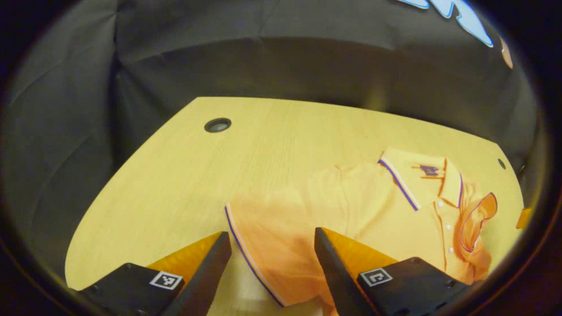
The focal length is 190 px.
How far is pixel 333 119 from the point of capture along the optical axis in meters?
0.398

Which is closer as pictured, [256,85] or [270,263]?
[270,263]

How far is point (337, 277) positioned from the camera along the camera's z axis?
8.1 cm

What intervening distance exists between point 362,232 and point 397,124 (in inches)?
13.89

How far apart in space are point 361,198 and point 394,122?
31.0 cm

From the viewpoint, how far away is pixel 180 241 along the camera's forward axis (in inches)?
6.76

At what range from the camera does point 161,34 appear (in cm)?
35.6

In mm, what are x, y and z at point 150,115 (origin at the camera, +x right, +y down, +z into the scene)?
(-533, -197, 585)

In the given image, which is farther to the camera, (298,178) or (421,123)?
(421,123)

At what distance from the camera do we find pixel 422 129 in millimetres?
389

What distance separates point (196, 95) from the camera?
0.508 m

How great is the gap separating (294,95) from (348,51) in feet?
0.650

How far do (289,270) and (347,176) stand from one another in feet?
0.576

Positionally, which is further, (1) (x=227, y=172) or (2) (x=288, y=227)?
(1) (x=227, y=172)

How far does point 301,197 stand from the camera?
0.232 metres

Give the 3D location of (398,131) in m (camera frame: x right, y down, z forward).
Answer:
(0.287, -0.070, 0.372)

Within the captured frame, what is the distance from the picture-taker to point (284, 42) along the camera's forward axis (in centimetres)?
36.0
